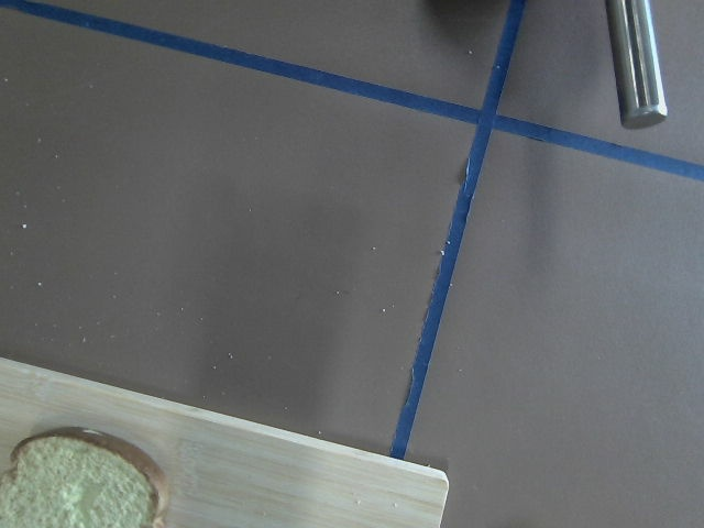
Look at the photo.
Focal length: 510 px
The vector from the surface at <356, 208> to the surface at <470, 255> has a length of 84 mm.
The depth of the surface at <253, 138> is 356 mm.
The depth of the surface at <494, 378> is 349 mm.
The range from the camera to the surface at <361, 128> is 352 mm.
